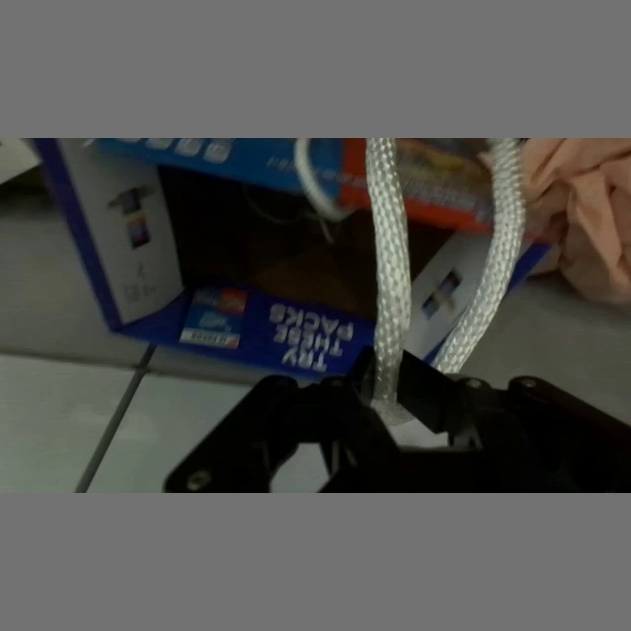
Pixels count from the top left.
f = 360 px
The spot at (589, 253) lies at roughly 0.382 m from the camera.
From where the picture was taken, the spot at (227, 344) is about 0.290 m away.
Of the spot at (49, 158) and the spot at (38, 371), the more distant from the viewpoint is the spot at (38, 371).
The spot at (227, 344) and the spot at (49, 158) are 0.161 m apart.
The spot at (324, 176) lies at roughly 0.175 m from the camera.
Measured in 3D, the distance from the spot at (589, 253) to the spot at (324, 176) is 0.352 m.
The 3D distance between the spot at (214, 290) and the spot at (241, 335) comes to 0.056 m.
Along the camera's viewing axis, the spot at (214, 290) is 0.326 m out.
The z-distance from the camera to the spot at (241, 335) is 0.299 m.
